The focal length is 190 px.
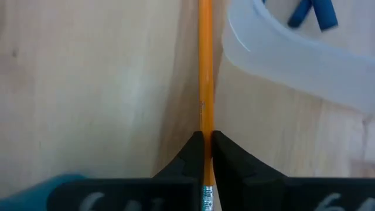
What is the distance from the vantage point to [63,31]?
10.0cm

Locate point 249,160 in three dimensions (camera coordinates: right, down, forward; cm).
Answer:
(2.2, 2.0, 7.0)

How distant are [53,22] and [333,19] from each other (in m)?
0.150

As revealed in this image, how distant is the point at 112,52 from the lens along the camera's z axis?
102 millimetres

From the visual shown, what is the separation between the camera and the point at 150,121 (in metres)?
0.104

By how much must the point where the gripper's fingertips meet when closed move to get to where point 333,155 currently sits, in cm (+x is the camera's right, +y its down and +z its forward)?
(7.5, 0.9, 0.2)

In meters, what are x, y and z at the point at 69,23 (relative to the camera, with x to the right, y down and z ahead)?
(-0.064, -0.044, 0.100)

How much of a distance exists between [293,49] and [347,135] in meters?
0.061

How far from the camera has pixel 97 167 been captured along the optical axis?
10.3cm

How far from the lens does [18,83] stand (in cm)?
9.9

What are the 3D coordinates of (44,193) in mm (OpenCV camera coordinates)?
(-78, 47, 101)

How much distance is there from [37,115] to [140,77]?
58 millimetres

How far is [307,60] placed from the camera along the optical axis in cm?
10.8

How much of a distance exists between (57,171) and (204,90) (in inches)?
3.59

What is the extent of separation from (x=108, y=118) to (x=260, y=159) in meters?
0.088

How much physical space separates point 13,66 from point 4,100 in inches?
0.73

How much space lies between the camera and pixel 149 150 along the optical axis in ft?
0.343

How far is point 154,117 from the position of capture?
0.104m

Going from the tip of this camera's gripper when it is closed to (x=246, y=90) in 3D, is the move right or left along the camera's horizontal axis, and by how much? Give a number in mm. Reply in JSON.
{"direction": "right", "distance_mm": 22}

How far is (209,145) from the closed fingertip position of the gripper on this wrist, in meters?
0.011

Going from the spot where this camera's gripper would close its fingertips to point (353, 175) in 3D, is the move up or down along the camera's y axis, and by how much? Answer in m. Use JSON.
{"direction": "down", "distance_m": 0.021}

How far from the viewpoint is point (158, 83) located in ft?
0.340
